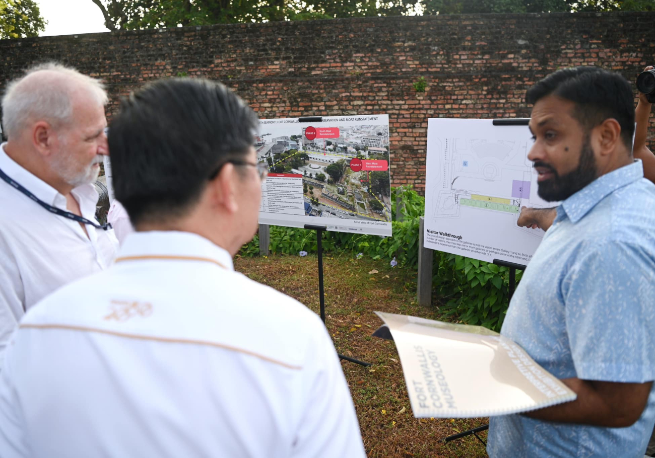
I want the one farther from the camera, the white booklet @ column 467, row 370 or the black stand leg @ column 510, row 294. Comparing how far the white booklet @ column 467, row 370 and the black stand leg @ column 510, row 294 are from the camera, the farther is the black stand leg.
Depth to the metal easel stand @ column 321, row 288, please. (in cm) The distance from the camera to the metal easel stand @ column 321, row 288 is 267 cm.
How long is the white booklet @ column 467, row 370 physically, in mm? The real-world length of the white booklet @ column 467, row 370 comes to approximately 453 mm.
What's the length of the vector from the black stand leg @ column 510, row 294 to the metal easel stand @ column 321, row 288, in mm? The straight-line distance between the black stand leg @ column 510, row 294 and the metal easel stand @ column 321, row 288 is 856 mm.
